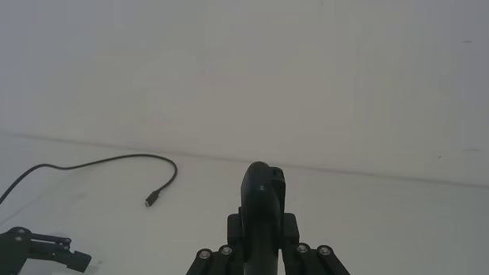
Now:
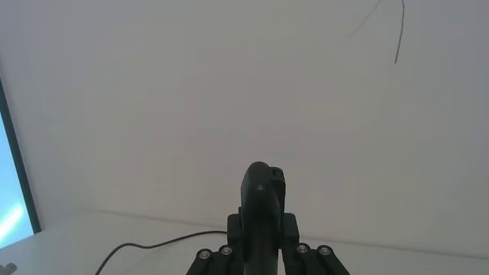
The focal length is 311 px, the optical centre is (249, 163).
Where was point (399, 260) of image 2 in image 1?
[316, 181]
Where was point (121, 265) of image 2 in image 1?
[36, 186]
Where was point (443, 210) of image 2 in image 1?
[357, 138]
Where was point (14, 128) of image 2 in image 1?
out of view
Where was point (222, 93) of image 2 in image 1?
[149, 1]
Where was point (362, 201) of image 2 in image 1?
[288, 127]
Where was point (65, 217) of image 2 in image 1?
out of view
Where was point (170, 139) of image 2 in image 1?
[89, 51]
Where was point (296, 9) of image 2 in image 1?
out of view
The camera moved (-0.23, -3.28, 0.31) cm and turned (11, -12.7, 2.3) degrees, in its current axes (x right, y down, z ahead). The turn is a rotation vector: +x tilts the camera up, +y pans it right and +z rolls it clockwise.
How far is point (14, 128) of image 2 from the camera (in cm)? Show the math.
Same point in image 1: out of view, so can't triangulate
Depth ≈ 88.2 cm
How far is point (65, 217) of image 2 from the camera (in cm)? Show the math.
Same point in image 1: out of view, so can't triangulate
Depth ≈ 94.5 cm
